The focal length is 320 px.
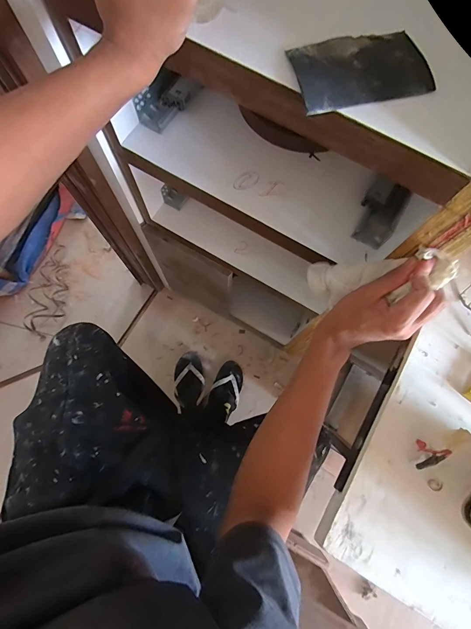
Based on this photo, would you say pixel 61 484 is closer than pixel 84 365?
Yes

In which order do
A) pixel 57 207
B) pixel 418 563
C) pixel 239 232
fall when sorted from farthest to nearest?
pixel 57 207
pixel 239 232
pixel 418 563

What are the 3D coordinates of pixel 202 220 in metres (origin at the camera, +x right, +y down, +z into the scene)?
(-0.072, -0.208, 0.715)

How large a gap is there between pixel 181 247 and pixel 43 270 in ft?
2.321

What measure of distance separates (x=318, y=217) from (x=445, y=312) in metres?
0.215

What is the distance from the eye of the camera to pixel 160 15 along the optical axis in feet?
0.819

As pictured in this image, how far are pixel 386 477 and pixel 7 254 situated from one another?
118.0cm

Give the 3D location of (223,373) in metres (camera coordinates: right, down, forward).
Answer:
(-0.040, 0.199, 1.081)

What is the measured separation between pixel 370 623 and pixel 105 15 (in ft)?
4.701

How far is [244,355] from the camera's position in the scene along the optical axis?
3.723ft

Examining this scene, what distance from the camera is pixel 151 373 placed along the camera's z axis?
1.110 meters

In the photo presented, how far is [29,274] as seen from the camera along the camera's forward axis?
1.175 m

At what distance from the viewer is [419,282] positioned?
13.54 inches

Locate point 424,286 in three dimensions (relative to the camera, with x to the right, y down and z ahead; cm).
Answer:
(19.9, -3.0, 34.0)

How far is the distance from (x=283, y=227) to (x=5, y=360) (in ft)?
3.651

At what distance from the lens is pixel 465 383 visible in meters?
0.369

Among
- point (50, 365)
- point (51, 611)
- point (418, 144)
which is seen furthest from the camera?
point (50, 365)

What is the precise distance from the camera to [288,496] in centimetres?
37.0

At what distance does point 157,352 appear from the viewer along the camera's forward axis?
111.8 cm

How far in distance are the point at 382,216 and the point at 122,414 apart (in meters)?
0.547

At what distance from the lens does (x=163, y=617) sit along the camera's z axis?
0.755ft

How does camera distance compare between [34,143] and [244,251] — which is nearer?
[34,143]

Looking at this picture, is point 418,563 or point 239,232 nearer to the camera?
point 418,563
